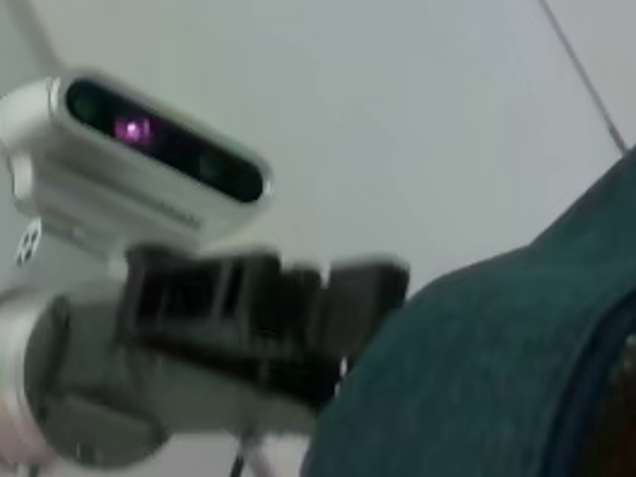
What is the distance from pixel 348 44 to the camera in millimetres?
901

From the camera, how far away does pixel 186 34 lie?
3.567 ft

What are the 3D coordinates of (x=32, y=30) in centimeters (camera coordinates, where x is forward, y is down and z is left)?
(150.0, -21.8, 29.9)

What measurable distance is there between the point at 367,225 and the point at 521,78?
0.255 m

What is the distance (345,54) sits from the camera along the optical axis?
0.911 meters

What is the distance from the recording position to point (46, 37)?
1407 millimetres

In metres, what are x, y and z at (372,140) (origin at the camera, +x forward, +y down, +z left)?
(0.939, -0.063, -0.035)

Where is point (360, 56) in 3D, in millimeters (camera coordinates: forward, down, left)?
(899, -112, -26)

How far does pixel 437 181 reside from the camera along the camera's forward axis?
0.901 metres

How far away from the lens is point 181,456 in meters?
1.693

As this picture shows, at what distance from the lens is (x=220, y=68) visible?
1.070 metres

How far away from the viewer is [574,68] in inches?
28.90

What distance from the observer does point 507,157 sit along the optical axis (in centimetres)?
82.5
